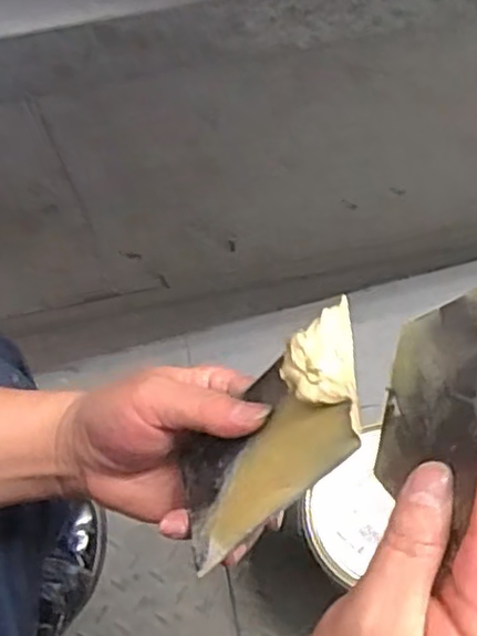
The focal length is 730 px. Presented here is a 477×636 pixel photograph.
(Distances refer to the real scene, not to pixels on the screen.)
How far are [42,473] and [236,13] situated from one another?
28.0 centimetres

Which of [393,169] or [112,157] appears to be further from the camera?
[393,169]

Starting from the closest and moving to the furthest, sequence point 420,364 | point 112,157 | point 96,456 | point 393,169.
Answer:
point 420,364 → point 96,456 → point 112,157 → point 393,169

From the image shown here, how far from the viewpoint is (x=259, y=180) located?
2.215 ft

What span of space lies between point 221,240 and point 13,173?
0.224m

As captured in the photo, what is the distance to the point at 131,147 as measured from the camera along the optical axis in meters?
0.598

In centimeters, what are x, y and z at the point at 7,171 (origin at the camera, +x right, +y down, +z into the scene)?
(-18.2, -11.4, 59.8)

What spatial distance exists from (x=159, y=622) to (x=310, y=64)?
1.859ft

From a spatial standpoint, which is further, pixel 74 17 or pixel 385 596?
pixel 74 17

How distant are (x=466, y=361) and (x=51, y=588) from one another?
2.080 ft

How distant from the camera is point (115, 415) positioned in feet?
1.135

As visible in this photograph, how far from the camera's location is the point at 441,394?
0.257 meters

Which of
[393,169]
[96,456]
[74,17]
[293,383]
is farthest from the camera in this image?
[393,169]

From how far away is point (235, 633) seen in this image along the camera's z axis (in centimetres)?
74.1

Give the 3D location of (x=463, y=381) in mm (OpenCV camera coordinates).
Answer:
(76, 21, 244)

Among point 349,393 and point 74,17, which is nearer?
point 349,393

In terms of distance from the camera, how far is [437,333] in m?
0.264

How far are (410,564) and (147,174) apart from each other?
0.468 m

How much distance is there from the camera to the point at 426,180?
2.400 ft

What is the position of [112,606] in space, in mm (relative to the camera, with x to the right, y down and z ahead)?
(-137, 314, 780)

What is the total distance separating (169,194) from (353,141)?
0.552 feet

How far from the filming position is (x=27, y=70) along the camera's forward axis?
45.0 centimetres

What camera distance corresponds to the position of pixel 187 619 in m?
0.754
